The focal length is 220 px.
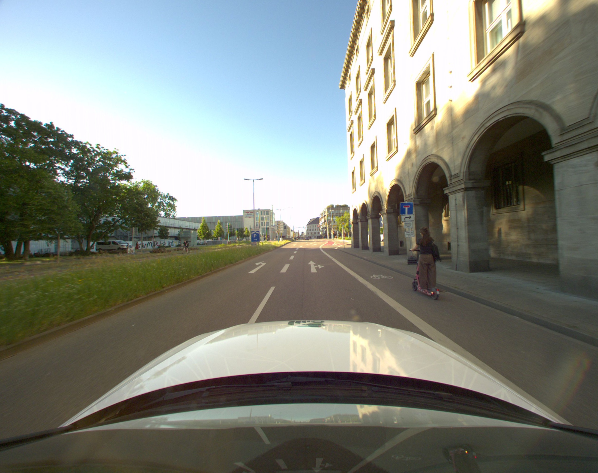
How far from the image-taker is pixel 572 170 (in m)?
4.67

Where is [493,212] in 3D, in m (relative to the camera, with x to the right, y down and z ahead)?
(9.10, -1.05, 10.70)

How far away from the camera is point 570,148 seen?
4.62 m

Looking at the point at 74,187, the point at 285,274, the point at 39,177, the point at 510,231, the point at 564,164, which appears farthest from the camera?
the point at 74,187

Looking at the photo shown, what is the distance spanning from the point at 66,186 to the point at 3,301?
28.9 m

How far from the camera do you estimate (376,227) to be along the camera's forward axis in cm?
1876

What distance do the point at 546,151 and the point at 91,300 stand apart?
10.3 m

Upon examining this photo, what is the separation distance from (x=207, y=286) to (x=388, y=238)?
12.0m

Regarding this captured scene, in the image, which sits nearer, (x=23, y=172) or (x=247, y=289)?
(x=247, y=289)

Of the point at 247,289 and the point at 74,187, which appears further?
the point at 74,187

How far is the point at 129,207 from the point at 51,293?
32.3 meters

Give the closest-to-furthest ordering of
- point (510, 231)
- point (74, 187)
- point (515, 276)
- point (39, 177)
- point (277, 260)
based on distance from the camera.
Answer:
1. point (515, 276)
2. point (510, 231)
3. point (277, 260)
4. point (39, 177)
5. point (74, 187)

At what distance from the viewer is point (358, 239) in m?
26.0

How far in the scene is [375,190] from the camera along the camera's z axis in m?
17.4

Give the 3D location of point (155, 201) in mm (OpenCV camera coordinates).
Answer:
(-49500, -11101, 75039)

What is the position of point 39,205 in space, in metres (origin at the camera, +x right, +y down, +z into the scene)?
(-21.73, -2.42, 18.44)

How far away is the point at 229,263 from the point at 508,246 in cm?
1342

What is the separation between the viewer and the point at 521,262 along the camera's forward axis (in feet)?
28.6

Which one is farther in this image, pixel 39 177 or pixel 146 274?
pixel 39 177

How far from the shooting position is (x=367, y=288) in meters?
6.64

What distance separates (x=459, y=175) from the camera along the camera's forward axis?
7.95 m

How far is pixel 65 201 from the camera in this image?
19912mm

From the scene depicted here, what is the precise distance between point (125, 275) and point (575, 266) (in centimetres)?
1119
